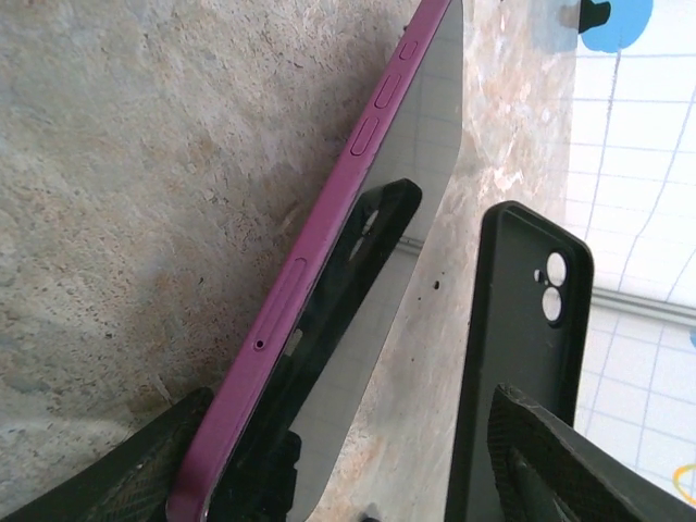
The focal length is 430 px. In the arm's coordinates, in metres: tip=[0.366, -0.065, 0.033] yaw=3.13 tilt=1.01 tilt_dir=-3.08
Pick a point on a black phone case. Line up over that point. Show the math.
Black phone case: pixel (525, 350)
Spot straight below the gripper: (258, 368)
Error right in the image ≈ 0.106 m
Error up in the image ≈ -0.042 m, after correcting for the viewing angle (in raw pixels, the point is above the landing spot)
Image right, in the arm's axes = (cos(yaw), sin(yaw)) = (cos(3.13), sin(3.13)) = (-1.000, 0.012)
Image up, in the arm's axes = (-sin(yaw), cos(yaw)) = (-0.012, -1.000)
Move = error right * image right + error up * image up = 0.106 * (-1.000, 0.012) + (-0.042) * (-0.012, -1.000) = (-0.105, 0.043) m
New position = tip + move = (0.366, -0.065) + (-0.105, 0.043) = (0.261, -0.022) m
Length of the move = sqrt((-0.105)^2 + 0.043^2) = 0.113 m
Lined up to begin with (within 0.02 m)? 0.113 >= 0.02, so no
